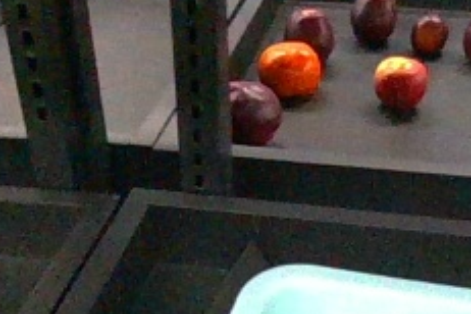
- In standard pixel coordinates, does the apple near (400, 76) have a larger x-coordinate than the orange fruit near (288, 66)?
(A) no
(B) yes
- B
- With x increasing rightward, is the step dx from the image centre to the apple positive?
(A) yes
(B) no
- A
